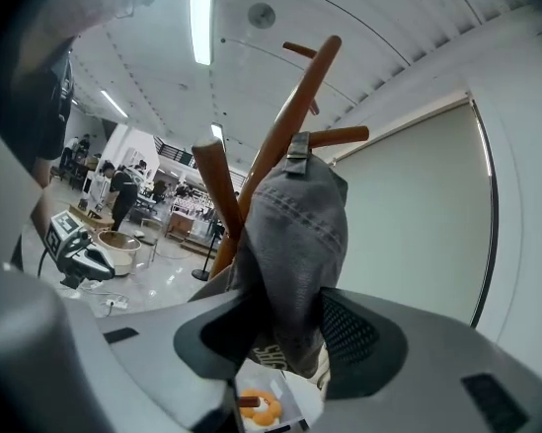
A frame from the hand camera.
What's the z-distance of point (312, 294) from the camera?
=> It's 0.3 feet away.
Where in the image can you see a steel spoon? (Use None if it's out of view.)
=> None
Point to the grey denim garment, then give the depth in feet. (Use None if it's out of view.)
=> (294, 227), 0.3 feet
